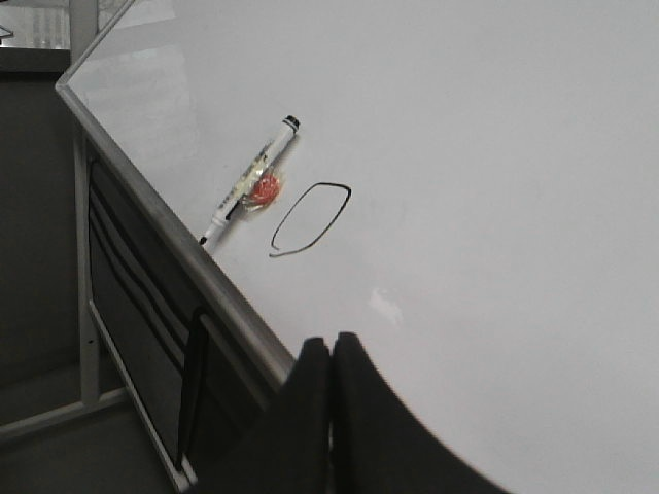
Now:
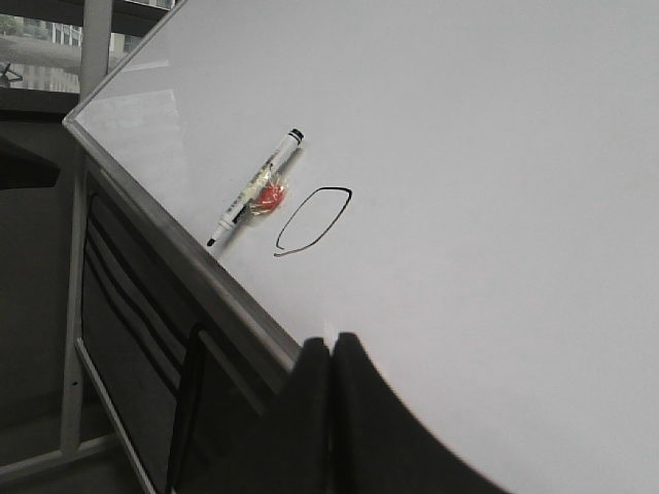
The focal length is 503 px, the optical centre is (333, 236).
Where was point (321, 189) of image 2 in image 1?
[319, 185]
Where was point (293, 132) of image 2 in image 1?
[289, 119]
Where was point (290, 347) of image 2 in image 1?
[284, 358]
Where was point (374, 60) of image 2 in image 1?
[378, 32]
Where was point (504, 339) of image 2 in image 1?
[505, 373]
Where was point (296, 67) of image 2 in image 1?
[293, 36]
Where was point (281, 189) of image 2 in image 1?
[277, 182]
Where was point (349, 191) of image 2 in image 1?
[348, 189]
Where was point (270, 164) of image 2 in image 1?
[264, 155]
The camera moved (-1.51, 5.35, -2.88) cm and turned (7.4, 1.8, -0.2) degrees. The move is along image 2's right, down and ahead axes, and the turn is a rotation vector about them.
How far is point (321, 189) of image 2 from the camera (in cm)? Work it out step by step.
Same point in image 1: (319, 185)
Lens distortion: small
With the camera's turn undone = (319, 185) rotated by (-7.4, -1.8, 0.2) degrees = (303, 250)
Shift in y = 250 - 189 = 61 px
Pixels from centre = 250 - 236 = 14 px
Depth = (focal length * move down - pixels from centre * move ahead) / shift = (503 * 5.35 - 14 * (-2.88)) / 61 = (2691.05 - (-40.32)) / 61 = 2731.37 / 61 = 44.8 cm
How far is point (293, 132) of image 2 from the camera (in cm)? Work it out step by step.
Same point in image 1: (289, 119)
Lens distortion: small
With the camera's turn undone = (289, 119) rotated by (-7.4, -1.8, 0.2) degrees = (274, 185)
Shift in y = 185 - 132 = 53 px
Pixels from centre = 185 - 236 = -51 px
Depth = (focal length * move down - pixels from centre * move ahead) / shift = (503 * 5.35 - (-51) * (-2.88)) / 53 = (2691.05 - 146.88) / 53 = 2544.17 / 53 = 48.0 cm
